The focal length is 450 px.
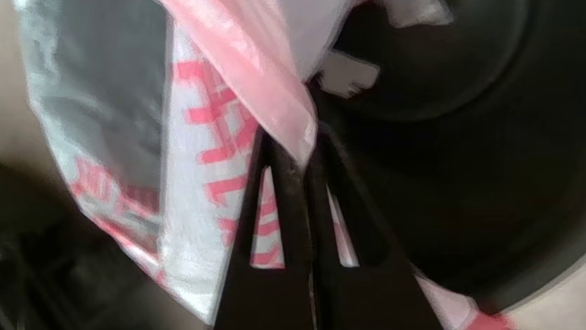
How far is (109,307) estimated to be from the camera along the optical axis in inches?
20.03

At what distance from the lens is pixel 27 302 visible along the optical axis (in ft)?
1.35

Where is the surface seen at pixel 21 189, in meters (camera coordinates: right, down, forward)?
(-0.346, 0.031, 0.552)

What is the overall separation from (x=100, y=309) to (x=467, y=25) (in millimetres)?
463

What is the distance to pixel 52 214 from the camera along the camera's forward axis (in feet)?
1.73

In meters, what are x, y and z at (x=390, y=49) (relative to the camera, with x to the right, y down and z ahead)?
(0.082, -0.098, 0.385)

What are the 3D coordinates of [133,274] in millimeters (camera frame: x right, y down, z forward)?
(-198, 135, 552)

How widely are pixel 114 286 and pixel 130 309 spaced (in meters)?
0.04

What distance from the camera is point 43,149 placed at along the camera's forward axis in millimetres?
594

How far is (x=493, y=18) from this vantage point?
0.35 meters

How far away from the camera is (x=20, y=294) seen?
409mm

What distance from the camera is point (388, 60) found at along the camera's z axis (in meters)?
0.39

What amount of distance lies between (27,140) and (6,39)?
0.449 ft

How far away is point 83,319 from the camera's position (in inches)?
18.35

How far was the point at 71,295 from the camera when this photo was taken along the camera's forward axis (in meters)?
0.47
